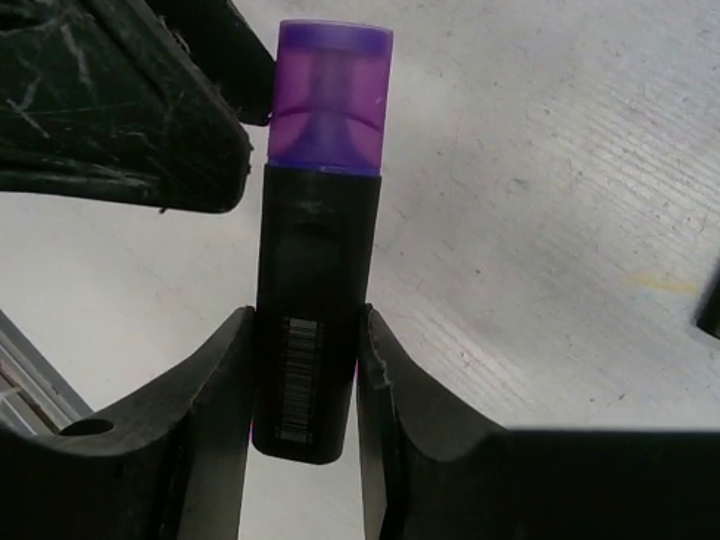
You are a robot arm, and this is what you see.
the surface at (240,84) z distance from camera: 5 inches
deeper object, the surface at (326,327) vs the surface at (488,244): the surface at (488,244)
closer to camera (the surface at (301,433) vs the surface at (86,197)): the surface at (86,197)
